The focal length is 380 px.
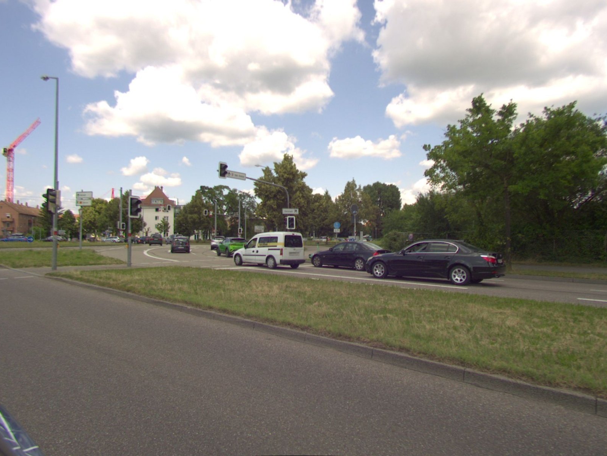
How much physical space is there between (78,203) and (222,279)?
87.1ft

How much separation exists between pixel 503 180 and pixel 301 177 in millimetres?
24703

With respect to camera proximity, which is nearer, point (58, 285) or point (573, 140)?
point (58, 285)

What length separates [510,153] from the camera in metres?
17.2

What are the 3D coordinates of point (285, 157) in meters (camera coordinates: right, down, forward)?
(-2.08, -7.59, 42.17)

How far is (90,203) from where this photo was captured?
101 ft

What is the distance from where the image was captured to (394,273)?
44.8 feet

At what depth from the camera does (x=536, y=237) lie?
21118 mm

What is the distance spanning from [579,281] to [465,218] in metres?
7.89

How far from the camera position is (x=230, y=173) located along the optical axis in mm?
24550

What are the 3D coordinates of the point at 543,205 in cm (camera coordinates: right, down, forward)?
(1344, -123, 2129)

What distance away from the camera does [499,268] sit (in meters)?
11.4

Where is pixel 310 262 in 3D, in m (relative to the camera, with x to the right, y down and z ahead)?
(0.30, 1.53, 17.57)

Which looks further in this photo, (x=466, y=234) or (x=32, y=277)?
(x=466, y=234)

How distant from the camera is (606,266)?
736 inches

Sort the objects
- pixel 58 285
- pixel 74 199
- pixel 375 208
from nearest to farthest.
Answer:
1. pixel 58 285
2. pixel 74 199
3. pixel 375 208

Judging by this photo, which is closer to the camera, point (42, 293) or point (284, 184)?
point (42, 293)

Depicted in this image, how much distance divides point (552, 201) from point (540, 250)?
461cm

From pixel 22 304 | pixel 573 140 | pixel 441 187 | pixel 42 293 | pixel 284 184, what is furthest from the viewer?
pixel 284 184

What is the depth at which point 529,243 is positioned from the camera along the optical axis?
21.2 metres

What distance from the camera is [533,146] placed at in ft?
49.2

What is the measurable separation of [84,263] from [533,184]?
69.4 ft

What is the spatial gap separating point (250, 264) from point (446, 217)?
14.3 metres
